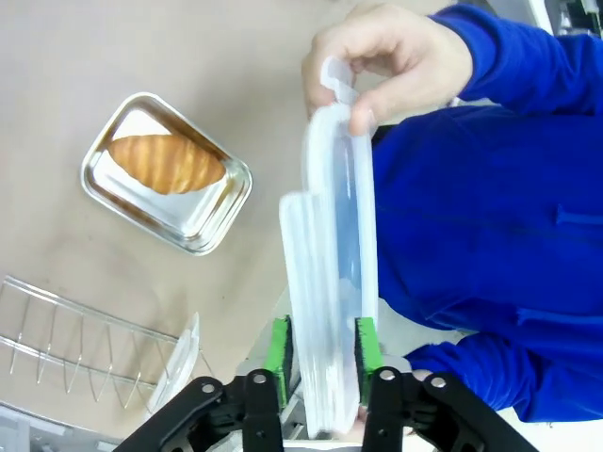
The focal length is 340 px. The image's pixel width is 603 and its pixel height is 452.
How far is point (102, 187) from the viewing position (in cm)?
35.9

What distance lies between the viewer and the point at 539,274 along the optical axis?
0.330m

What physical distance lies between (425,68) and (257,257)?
0.340 metres

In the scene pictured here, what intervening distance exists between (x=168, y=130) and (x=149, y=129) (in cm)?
2.3

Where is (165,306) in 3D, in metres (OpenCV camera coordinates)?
(-0.170, 0.091, 0.425)

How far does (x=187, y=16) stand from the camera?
1.159 ft

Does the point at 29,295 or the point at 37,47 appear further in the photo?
the point at 29,295

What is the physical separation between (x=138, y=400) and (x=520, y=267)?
0.544 meters

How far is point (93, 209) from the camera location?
359 mm

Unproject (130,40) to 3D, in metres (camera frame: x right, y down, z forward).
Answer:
(-0.196, -0.234, 0.332)

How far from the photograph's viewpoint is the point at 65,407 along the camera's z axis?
14.82 inches

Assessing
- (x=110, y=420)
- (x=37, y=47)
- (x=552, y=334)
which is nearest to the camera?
(x=37, y=47)

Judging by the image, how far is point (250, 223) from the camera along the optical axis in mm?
457

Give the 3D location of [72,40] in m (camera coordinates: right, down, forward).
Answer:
(-0.263, -0.233, 0.296)

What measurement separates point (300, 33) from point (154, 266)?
374mm

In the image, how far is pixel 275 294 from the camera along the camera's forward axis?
19.66 inches

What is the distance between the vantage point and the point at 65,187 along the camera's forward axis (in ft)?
1.107

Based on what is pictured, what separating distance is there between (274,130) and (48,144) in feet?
0.951

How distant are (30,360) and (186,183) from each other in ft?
1.073

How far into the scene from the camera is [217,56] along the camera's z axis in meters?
0.385

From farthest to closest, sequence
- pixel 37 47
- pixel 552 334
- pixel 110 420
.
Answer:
pixel 110 420 → pixel 552 334 → pixel 37 47

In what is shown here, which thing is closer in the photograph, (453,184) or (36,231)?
(36,231)
